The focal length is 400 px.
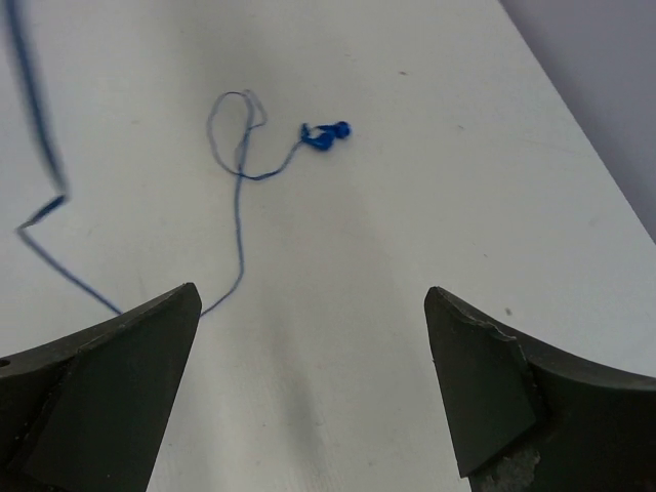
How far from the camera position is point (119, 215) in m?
0.318

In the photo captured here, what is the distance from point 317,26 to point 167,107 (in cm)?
20.5

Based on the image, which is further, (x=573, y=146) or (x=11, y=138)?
(x=573, y=146)

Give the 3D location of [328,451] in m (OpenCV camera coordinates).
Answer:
(0.000, 0.141, 0.283)

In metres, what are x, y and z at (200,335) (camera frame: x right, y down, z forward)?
(-0.094, 0.062, 0.296)

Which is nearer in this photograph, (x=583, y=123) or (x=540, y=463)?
(x=540, y=463)

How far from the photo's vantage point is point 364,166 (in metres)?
0.392

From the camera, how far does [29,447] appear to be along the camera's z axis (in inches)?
2.59

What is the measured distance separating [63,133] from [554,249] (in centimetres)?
46.8

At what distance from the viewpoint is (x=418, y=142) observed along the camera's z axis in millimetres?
420

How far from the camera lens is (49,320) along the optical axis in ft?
0.910

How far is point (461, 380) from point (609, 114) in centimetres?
49.6

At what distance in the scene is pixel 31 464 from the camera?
6.8cm

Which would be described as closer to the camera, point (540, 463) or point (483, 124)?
point (540, 463)

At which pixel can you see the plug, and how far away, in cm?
(326, 134), 39.0 cm

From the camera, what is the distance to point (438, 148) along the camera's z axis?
1.386 ft

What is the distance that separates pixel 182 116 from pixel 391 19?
0.293 metres

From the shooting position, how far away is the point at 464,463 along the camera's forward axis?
0.366 feet
